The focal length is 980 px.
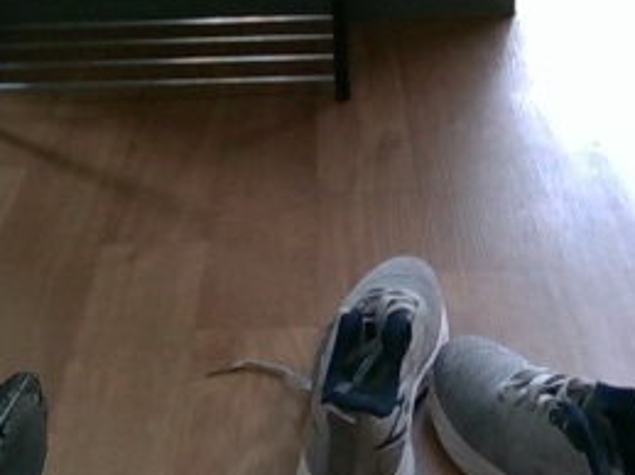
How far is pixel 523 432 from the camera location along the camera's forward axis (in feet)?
2.154

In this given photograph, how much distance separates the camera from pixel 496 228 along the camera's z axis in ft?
3.173

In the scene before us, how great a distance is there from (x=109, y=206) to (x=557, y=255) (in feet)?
1.493

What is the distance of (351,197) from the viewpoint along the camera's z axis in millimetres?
1019

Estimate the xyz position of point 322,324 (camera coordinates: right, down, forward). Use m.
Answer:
(0.005, 0.076, 0.863)

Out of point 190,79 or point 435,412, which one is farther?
point 190,79

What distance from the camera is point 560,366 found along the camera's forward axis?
2.657ft

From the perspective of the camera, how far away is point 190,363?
2.718 feet

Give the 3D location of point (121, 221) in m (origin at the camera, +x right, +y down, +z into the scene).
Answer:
(-0.196, -0.017, 0.996)

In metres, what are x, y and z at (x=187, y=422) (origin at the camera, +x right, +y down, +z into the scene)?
(-0.100, 0.144, 0.777)

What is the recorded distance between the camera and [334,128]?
1.133m

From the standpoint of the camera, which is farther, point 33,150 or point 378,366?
point 33,150

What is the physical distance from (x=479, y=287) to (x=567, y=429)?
27.7cm

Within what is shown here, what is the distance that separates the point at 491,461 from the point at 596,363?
6.93 inches

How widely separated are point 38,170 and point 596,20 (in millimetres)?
797

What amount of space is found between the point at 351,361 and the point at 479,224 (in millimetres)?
332

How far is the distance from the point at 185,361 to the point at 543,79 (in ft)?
2.088

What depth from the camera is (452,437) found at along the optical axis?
0.722 metres

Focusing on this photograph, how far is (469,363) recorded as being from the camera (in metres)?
0.733

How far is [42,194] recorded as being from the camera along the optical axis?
103.6cm
